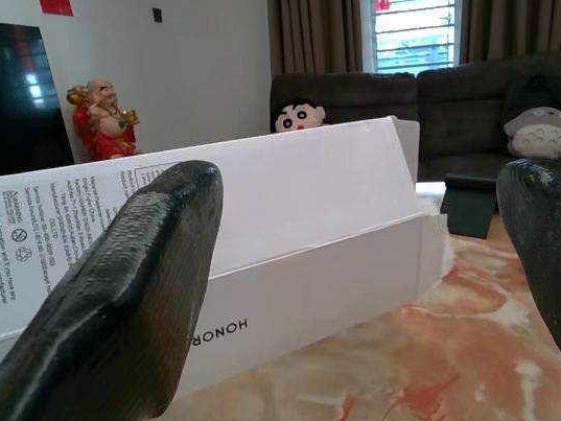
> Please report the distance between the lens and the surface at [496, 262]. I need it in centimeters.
Looks like 43.8 cm.
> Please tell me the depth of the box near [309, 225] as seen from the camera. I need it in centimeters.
The box near [309, 225] sits about 21.6 cm away.
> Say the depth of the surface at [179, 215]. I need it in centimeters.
It's 7.1 cm away.
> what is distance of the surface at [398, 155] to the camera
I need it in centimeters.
Estimated at 24.3 cm.
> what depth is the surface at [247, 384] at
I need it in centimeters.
I'd say 30.8 cm.
